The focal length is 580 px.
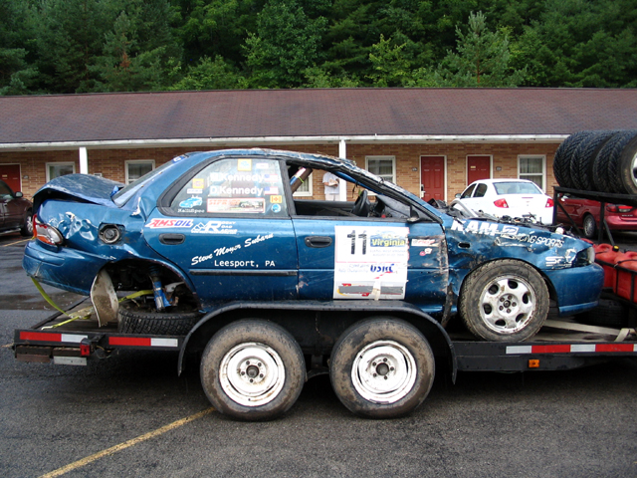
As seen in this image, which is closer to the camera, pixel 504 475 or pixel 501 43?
pixel 504 475

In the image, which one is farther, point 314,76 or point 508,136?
point 314,76

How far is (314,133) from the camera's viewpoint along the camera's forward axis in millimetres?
18438

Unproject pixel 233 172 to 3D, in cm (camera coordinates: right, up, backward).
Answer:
(-67, 52, -455)

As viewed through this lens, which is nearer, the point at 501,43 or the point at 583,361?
the point at 583,361

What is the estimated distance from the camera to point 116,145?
19.0m

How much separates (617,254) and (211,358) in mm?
3928

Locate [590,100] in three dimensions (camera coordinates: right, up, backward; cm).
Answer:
(1048, 535, -2216)

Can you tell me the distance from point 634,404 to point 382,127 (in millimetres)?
15346

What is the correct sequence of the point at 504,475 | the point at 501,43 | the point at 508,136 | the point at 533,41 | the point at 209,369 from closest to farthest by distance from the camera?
the point at 504,475 < the point at 209,369 < the point at 508,136 < the point at 501,43 < the point at 533,41

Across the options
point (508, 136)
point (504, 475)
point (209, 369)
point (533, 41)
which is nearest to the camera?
point (504, 475)

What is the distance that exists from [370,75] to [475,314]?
3868cm

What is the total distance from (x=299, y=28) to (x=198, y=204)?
4099cm

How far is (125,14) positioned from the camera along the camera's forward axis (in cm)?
4169

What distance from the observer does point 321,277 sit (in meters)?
4.40

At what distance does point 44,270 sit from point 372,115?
673 inches

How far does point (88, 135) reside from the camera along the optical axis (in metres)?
19.0

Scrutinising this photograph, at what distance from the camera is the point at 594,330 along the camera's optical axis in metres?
4.95

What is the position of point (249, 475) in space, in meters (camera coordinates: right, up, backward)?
(-0.42, -1.43, -3.49)

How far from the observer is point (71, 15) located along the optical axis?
39.7 metres

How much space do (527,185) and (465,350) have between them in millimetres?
12249

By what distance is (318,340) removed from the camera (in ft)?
14.4

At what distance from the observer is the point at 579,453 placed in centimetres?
373
